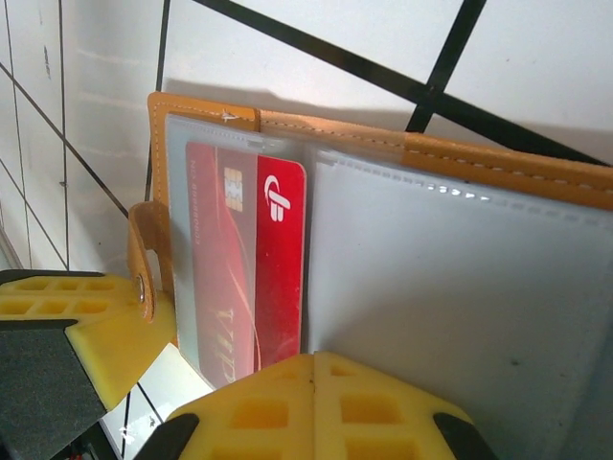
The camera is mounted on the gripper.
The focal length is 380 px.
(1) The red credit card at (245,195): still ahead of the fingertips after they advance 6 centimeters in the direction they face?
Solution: No.
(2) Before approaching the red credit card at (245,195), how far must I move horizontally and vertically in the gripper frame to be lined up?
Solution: 1.8 centimeters to the left; 3.8 centimeters up.
